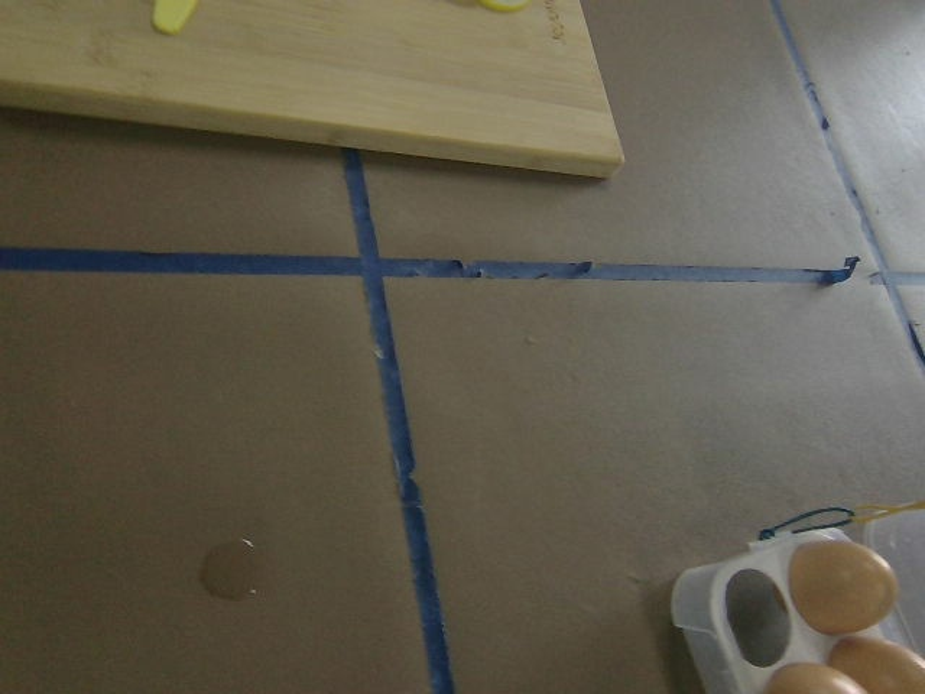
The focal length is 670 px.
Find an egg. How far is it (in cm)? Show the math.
Position in the image: (843, 584)
Edges: (844, 541), (844, 632)
Size in pixels = 632 - 541 = 91 px
Real size ≈ 4.2 cm
Depth = focal length · real size / size in pixels = 670 · 4.2 / 91 = 30.9 cm
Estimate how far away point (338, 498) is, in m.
0.288
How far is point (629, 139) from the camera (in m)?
0.441
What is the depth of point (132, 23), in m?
0.307
